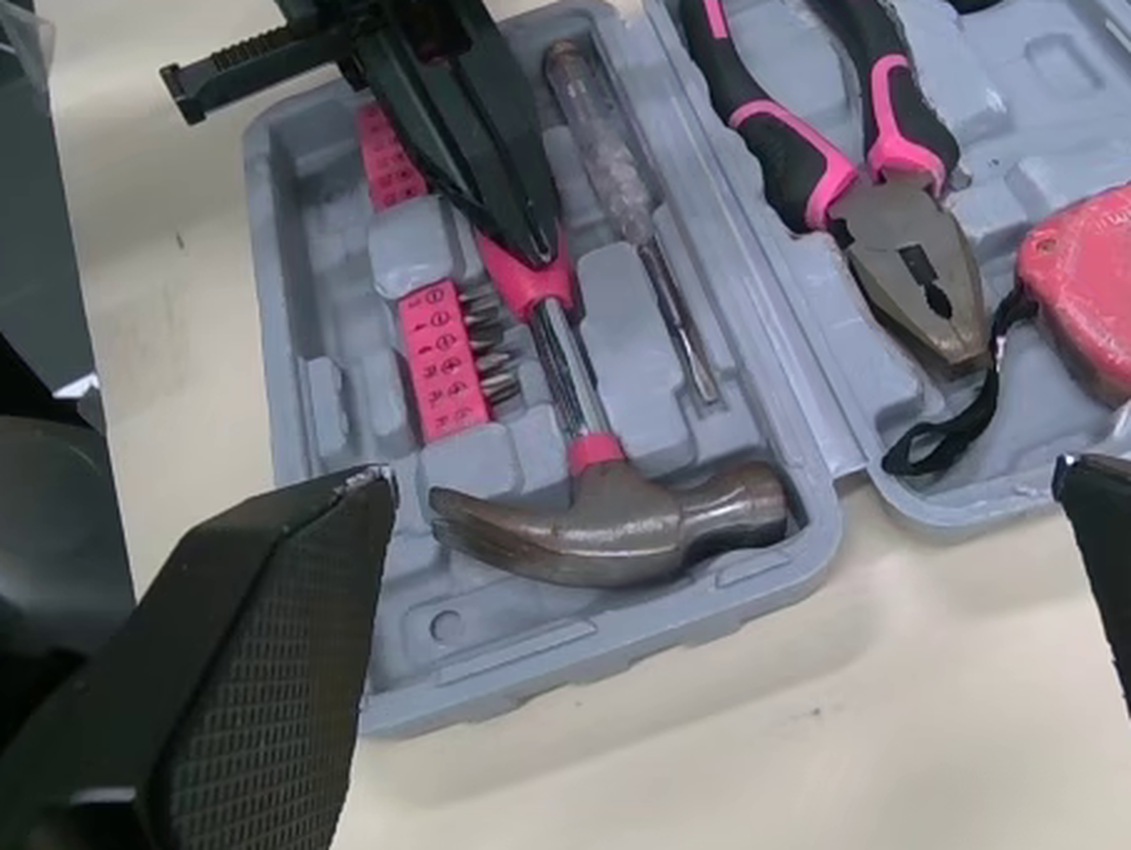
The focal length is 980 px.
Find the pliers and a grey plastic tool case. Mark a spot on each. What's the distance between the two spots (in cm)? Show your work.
Pliers: at (908, 248), depth ≈ 23.0 cm
Grey plastic tool case: at (1089, 83), depth ≈ 25.2 cm
Gap across the image ≈ 7.0 cm
Depth gap = 25.2 - 23.0 = 2.2 cm
Distance = √(gap across the image² + depth gap²) = √(7.0² + 2.2²) = 7.3 cm
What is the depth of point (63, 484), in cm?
36.0
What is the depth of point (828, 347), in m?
0.221
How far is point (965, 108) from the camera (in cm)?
25.1
